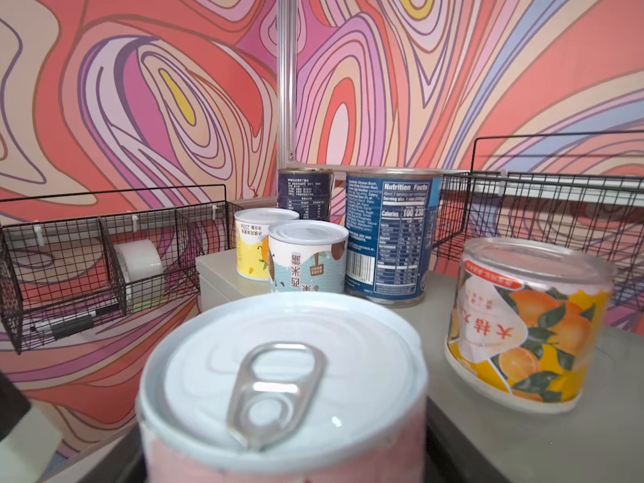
Q1. Is the camera closer to pixel (x=211, y=210) than to pixel (x=35, y=62)?
A1. no

Q2. distance from camera to pixel (x=263, y=313)? Report lengths in centimetres. Tell me briefly.
A2. I'd say 9.9 centimeters.

Q3. Camera-to-pixel (x=53, y=358) range? Report lengths in centimetres. Tell me briefly.
A3. I'd say 42.8 centimeters.

Q4. dist pixel (x=53, y=358) to pixel (x=37, y=400)? Report lengths in centimetres. Tell me briefly.
A4. Around 7.2 centimeters, point to point.

Q5. the depth at pixel (x=85, y=198)? Report lengths in centimetres. Tell me briefly.
A5. It's roughly 41.7 centimeters from the lens.

Q6. What depth would a depth sensor at the camera report for pixel (x=276, y=361)? Report lengths in centimetres. Tell me briefly.
A6. Depth: 7.5 centimeters.

Q7. depth of pixel (x=37, y=400)
Report lengths in centimetres. Tell me briefly.
A7. Around 42.2 centimeters.

